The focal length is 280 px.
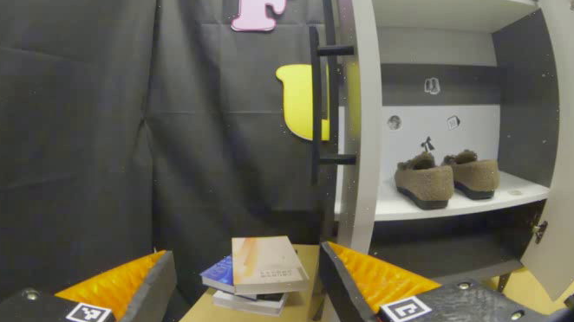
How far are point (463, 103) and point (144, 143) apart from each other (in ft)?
3.642

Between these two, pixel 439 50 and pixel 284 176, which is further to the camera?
pixel 284 176

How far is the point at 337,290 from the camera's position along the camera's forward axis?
121 millimetres

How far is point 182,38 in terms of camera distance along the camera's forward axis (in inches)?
37.07

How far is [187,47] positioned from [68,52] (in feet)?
1.599

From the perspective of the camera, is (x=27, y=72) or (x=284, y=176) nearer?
(x=27, y=72)

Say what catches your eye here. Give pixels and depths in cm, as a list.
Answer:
- grey shoe cabinet [436,3]: 43.5 cm

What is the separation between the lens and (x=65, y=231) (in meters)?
0.627

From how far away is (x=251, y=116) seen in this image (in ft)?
3.277

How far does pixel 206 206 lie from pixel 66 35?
86.8 cm

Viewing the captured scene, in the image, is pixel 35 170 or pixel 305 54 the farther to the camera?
pixel 305 54

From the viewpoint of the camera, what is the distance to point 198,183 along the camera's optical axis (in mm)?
1035

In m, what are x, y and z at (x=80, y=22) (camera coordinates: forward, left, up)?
(0.574, 0.635, 0.466)

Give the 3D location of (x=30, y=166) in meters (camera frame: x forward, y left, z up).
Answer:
(0.504, 0.667, -0.059)

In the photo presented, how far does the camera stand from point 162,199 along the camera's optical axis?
1.044m

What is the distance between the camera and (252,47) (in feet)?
3.182

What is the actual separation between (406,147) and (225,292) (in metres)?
0.662

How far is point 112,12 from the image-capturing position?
0.697 m
